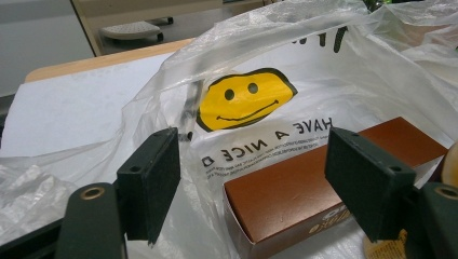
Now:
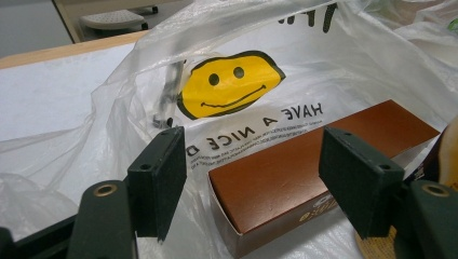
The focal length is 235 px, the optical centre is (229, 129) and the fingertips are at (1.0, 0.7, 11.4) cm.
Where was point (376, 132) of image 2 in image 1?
[385, 148]
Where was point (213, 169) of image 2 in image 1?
[228, 181]
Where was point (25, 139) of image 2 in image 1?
[70, 151]
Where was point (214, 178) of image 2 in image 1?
[229, 189]
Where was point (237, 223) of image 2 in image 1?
[250, 233]
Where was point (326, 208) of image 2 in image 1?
[335, 221]
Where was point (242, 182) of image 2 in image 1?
[255, 194]
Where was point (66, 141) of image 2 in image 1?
[101, 152]
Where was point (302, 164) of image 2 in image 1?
[312, 178]
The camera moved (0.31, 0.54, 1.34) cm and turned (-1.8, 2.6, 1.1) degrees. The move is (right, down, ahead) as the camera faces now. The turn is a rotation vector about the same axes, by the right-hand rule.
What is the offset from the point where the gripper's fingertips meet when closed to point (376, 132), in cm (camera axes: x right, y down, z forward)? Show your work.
Match in image 1: (385, 148)
Lens distortion: small
Without the rotation = (385, 148) rotated by (1.8, -2.6, -1.1) degrees = (370, 137)
Parallax in x = 370 − 376 = -6 px, too small to triangulate
Depth ≈ 19.1 cm
Right of the camera = (x − centre x) × depth ÷ focal length = (376 − 229) × 19.1 ÷ 235 = 11.9 cm
Down from the camera = (y − centre y) × depth ÷ focal length = (132 − 129) × 19.1 ÷ 235 = 0.2 cm
From the fingertips = (right, down, depth) − fingertips = (11.9, 0.2, 19.1) − (1.0, 0.7, 11.4) = (10.9, -0.5, 7.7) cm
Between the fingers? no
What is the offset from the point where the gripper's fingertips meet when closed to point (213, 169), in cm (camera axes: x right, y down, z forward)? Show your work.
Match in image 1: (228, 181)
Lens distortion: small
Without the rotation = (228, 181) rotated by (1.8, -2.6, -1.1) degrees = (218, 173)
Parallax in x = 218 − 213 = 5 px, too small to triangulate
Depth ≈ 16.2 cm
Right of the camera = (x − centre x) × depth ÷ focal length = (213 − 229) × 16.2 ÷ 235 = -1.1 cm
Down from the camera = (y − centre y) × depth ÷ focal length = (169 − 129) × 16.2 ÷ 235 = 2.8 cm
From the fingertips = (right, down, depth) − fingertips = (-1.1, 2.8, 16.2) − (1.0, 0.7, 11.4) = (-2.1, 2.1, 4.8) cm
Between the fingers? no
